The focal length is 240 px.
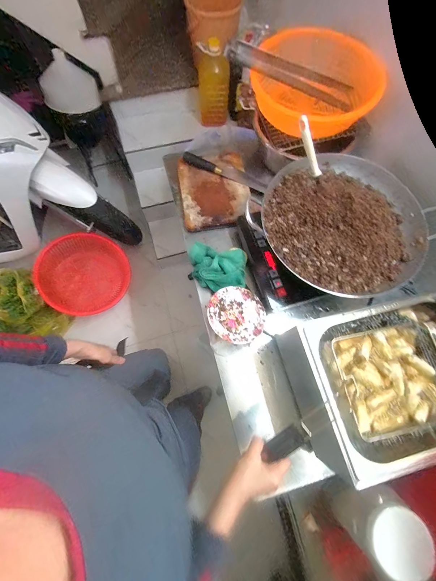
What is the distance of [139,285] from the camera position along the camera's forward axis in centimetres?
135.5

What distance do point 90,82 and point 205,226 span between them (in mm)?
1001

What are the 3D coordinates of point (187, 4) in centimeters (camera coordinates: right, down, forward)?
(-12.3, -116.1, 99.1)

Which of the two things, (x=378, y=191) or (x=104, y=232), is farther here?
(x=104, y=232)

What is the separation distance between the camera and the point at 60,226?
3.872ft

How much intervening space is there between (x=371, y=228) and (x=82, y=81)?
136.2 centimetres

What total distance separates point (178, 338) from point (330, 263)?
96.0 cm

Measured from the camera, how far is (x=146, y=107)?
1.21m

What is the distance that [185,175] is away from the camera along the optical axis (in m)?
0.73

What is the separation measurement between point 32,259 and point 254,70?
1282 mm

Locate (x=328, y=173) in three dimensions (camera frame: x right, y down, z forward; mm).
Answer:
(284, -299, 626)

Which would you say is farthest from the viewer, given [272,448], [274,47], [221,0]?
[221,0]

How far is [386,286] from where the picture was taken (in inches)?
21.47

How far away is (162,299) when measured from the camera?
4.455 feet

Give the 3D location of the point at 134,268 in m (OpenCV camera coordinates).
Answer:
(-0.459, -0.122, 1.343)

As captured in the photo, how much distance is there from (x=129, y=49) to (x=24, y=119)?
1.946 feet

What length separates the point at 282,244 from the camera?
55.5cm

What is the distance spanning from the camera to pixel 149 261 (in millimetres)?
1347

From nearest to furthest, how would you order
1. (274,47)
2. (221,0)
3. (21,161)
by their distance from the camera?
(274,47) < (21,161) < (221,0)

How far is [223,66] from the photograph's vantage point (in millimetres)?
1030

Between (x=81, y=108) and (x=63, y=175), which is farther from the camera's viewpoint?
(x=81, y=108)

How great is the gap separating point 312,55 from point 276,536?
63.83 inches

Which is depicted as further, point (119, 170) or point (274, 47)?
point (119, 170)
